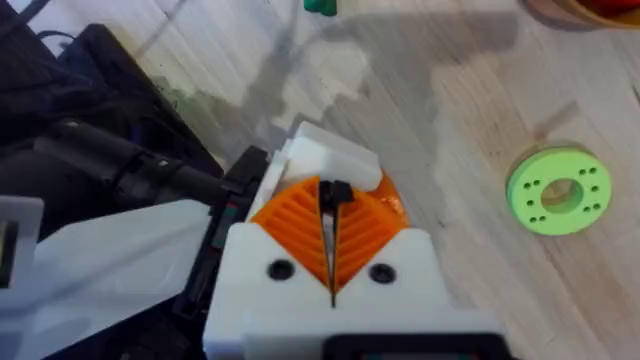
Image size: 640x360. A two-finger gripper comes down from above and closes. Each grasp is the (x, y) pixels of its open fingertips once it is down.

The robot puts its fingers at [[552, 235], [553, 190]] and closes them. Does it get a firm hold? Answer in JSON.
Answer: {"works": true}

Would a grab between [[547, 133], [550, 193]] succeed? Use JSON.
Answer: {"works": true}

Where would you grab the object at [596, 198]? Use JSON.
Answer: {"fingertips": [[510, 225], [554, 187]]}

